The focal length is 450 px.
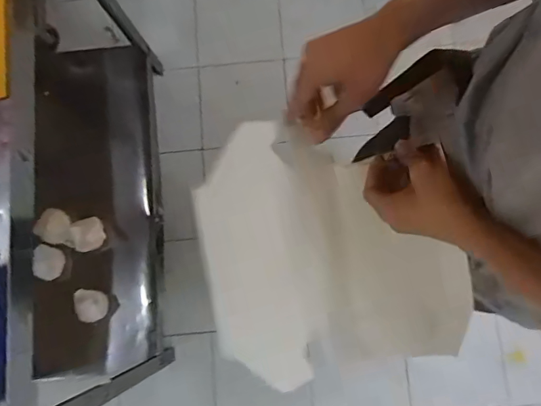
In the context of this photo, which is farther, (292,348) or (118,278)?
(118,278)

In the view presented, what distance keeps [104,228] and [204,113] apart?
51.2 cm

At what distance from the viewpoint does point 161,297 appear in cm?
143.2

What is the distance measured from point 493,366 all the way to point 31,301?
1.434 meters

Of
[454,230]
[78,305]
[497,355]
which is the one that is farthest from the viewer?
[497,355]

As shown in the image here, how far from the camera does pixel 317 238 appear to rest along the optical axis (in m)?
0.611

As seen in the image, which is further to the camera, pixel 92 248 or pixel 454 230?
pixel 92 248

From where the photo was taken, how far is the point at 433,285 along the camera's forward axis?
0.539 metres

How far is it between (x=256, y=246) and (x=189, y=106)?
108.7 centimetres

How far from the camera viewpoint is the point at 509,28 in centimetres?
39.3

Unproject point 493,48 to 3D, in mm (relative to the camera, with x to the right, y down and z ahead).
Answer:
(208, -144, 407)

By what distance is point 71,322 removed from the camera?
1330mm

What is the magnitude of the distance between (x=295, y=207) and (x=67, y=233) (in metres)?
0.971

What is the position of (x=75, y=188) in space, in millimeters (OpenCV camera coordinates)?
(-566, -43, 1362)

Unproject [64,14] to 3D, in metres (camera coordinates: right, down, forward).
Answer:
(-0.717, -0.657, 1.634)

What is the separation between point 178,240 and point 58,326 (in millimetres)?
408

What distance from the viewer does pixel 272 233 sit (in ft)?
2.036

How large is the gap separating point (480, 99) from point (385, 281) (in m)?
0.260

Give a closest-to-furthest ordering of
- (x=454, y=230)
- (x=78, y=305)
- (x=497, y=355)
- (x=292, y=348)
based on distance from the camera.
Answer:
1. (x=454, y=230)
2. (x=292, y=348)
3. (x=78, y=305)
4. (x=497, y=355)

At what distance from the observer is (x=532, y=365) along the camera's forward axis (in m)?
1.419

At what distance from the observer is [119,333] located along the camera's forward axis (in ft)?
4.501

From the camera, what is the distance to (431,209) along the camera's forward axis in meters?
0.440
